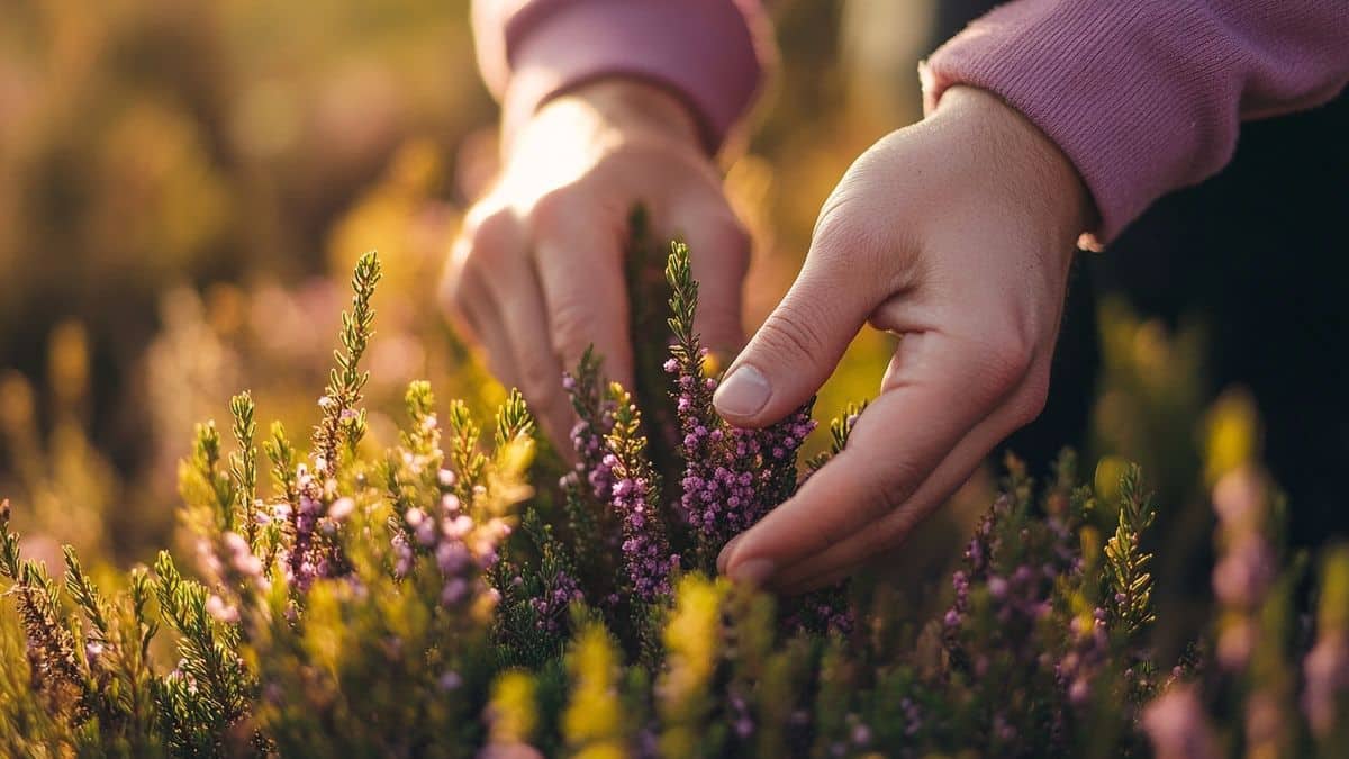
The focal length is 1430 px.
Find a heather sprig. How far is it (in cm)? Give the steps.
Position in the image: (721, 445)
Opposite edges: (672, 246), (744, 527)
Span in pixels = sqrt((744 - 672)^2 + (527 - 246)^2) = 290 px
True span: about 9.5 cm
Distance from the camera = focal length * true span / span in pixels = 1430 * 9.5 / 290 = 46.8 cm
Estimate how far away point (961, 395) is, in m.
0.46
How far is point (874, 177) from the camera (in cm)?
48.5
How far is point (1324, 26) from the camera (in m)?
0.54
